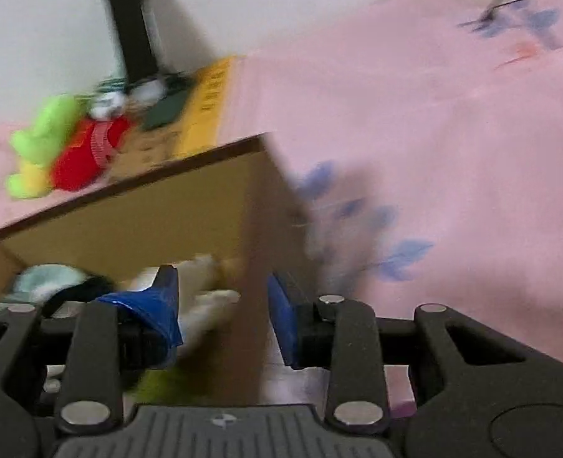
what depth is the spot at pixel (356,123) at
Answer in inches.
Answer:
17.0 in
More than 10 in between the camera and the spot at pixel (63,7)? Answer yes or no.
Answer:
Yes
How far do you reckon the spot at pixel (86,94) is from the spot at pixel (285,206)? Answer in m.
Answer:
0.576 m
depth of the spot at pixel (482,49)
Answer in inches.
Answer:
16.1 in
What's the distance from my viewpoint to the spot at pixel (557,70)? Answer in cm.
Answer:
34.3 cm
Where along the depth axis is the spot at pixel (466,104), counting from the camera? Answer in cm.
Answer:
37.4 cm
